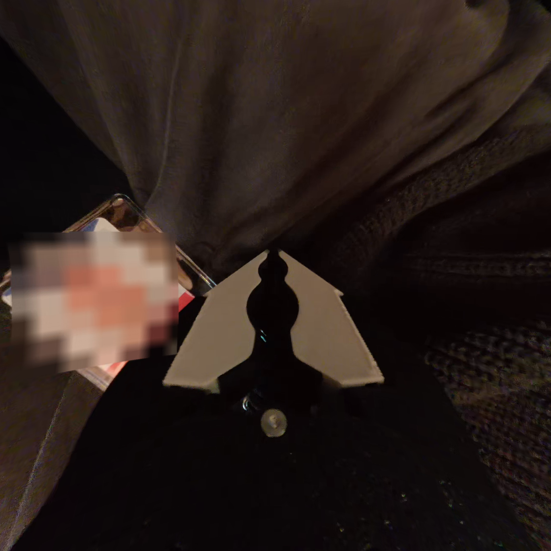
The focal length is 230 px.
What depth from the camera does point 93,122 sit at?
4.82 inches

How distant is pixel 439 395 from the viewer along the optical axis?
61mm

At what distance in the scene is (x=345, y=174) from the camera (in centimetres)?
11.8

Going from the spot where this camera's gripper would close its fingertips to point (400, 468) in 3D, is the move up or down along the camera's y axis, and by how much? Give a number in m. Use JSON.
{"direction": "down", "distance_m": 0.052}

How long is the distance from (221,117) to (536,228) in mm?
138

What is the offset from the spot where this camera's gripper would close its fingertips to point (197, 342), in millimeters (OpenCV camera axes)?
(-26, 36, -77)

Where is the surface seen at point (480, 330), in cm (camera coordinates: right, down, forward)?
(7.7, 2.0, 8.6)

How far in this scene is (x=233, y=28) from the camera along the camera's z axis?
0.090 meters

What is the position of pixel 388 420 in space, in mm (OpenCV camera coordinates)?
(27, 35, 56)

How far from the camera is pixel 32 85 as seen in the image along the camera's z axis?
0.150 m

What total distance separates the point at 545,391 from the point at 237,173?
156 millimetres

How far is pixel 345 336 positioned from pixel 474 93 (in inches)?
5.44

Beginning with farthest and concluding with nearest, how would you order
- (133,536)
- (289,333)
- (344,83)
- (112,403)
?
(344,83) → (289,333) → (112,403) → (133,536)

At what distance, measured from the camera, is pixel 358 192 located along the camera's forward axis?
124mm

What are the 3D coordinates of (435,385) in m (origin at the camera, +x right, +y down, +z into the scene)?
(0.044, 0.030, 0.064)

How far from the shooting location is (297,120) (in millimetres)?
108

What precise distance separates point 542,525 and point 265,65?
192 mm

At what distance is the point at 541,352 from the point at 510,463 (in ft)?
0.152

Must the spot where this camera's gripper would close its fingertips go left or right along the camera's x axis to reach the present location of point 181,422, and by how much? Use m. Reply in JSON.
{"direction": "left", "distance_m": 0.021}

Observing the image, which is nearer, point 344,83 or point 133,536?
point 133,536

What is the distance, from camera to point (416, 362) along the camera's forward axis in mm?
69

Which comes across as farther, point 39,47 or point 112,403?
point 39,47

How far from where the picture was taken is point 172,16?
0.087 meters

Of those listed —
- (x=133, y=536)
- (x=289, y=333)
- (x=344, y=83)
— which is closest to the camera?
(x=133, y=536)

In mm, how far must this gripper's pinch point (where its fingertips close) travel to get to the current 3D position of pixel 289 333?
81

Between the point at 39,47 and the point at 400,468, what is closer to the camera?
the point at 400,468

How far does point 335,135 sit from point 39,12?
13.2 cm
